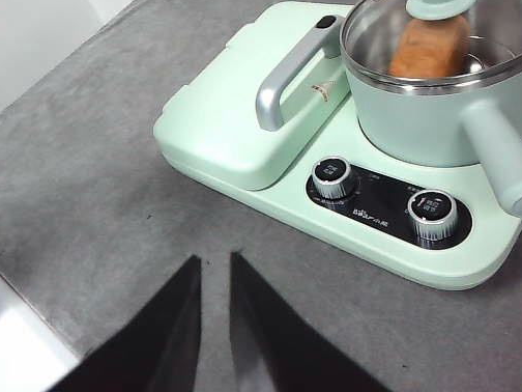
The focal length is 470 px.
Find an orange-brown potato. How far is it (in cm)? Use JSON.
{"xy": [431, 50], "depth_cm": 36.0}
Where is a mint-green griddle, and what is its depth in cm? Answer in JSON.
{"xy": [212, 136], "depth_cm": 46.4}
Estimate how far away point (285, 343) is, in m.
0.079
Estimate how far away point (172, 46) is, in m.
0.801
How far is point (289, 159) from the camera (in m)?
0.438
